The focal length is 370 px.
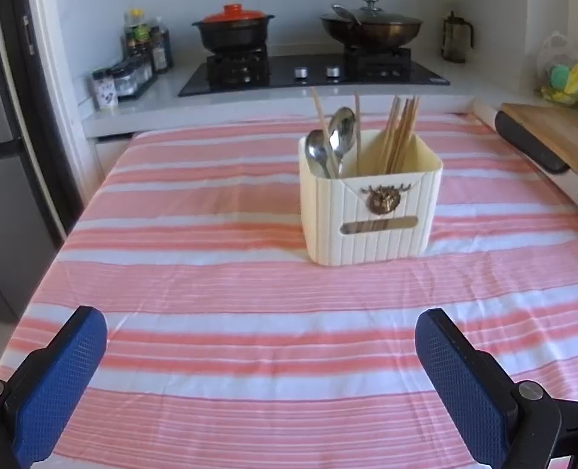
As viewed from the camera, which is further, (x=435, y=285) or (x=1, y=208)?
(x=1, y=208)

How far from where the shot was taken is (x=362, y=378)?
1.099 feet

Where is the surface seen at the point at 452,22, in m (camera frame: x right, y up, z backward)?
(0.627, 0.763, -1.112)

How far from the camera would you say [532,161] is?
2.078ft

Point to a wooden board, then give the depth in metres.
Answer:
[562,135], 0.592 metres

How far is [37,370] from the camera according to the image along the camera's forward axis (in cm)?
7.0

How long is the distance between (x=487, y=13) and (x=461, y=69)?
23.6cm

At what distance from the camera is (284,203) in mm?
572

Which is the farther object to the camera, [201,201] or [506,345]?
[201,201]

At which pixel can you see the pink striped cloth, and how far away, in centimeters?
(262, 348), 36.9 centimeters

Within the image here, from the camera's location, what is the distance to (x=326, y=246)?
1.455 ft

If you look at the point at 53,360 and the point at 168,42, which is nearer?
the point at 53,360

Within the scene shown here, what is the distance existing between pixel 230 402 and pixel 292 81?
33.37 inches

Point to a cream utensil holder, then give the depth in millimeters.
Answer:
[373,207], 409 millimeters

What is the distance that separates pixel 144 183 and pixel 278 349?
43.2cm

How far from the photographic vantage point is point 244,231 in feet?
1.712

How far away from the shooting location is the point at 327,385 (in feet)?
1.086

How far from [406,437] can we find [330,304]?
17.6 centimetres

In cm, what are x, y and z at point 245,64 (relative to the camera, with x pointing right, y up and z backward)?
(-12.3, 50.3, -101.2)

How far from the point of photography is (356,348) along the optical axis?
0.363 m

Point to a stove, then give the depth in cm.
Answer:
[310,72], 101.3 cm
